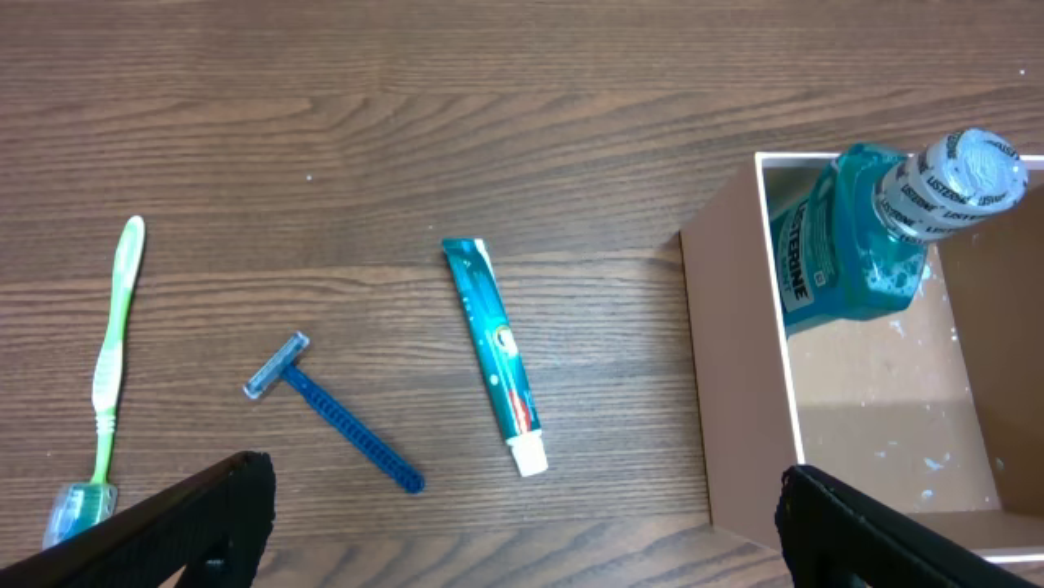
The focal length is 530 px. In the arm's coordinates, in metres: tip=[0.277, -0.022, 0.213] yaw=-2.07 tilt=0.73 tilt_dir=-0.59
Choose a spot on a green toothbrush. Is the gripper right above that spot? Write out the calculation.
Green toothbrush: pixel (106, 384)
Spot straight below the gripper: (490, 456)
Gap right in the picture ~ -0.218 m
Gap up in the picture ~ 0.037 m
Picture right, in the arm's axes = (cos(yaw), sin(yaw)) = (cos(-2.07), sin(-2.07)) = (-0.479, -0.878)
Picture up, in the arm's axes = (-sin(yaw), cos(yaw)) = (0.878, -0.479)
Move = gap right * picture right + gap up * picture up = -0.218 * (-0.479, -0.878) + 0.037 * (0.878, -0.479) = (0.137, 0.174) m
New position = tip + move = (0.277, -0.022) + (0.137, 0.174) = (0.414, 0.152) m
Length of the move = sqrt(0.137**2 + 0.174**2) = 0.221 m
Lined up (within 0.02 m)? 0.221 >= 0.02, so no
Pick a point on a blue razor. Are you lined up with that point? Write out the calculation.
Blue razor: pixel (353, 428)
Spot straight below the gripper: (490, 456)
Gap right in the picture ~ -0.078 m
Gap up in the picture ~ 0.016 m
Picture right, in the arm's axes = (cos(yaw), sin(yaw)) = (cos(-2.07), sin(-2.07)) = (-0.479, -0.878)
Picture up, in the arm's axes = (-sin(yaw), cos(yaw)) = (0.878, -0.479)
Move = gap right * picture right + gap up * picture up = -0.078 * (-0.479, -0.878) + 0.016 * (0.878, -0.479) = (0.051, 0.061) m
New position = tip + move = (0.277, -0.022) + (0.051, 0.061) = (0.328, 0.039) m
Length of the move = sqrt(0.051**2 + 0.061**2) = 0.080 m
Lined up (within 0.02 m)? 0.080 >= 0.02, so no
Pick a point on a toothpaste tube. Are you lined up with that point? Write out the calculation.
Toothpaste tube: pixel (495, 353)
Spot straight below the gripper: (490, 456)
Gap right in the picture ~ 0.001 m
Gap up in the picture ~ 0.057 m
Picture right, in the arm's axes = (cos(yaw), sin(yaw)) = (cos(-2.07), sin(-2.07)) = (-0.479, -0.878)
Picture up, in the arm's axes = (-sin(yaw), cos(yaw)) = (0.878, -0.479)
Move = gap right * picture right + gap up * picture up = 0.001 * (-0.479, -0.878) + 0.057 * (0.878, -0.479) = (0.050, -0.028) m
New position = tip + move = (0.277, -0.022) + (0.050, -0.028) = (0.327, -0.050) m
Length of the move = sqrt(0.050**2 + (-0.028)**2) = 0.057 m
Lined up (within 0.02 m)? 0.057 >= 0.02, so no
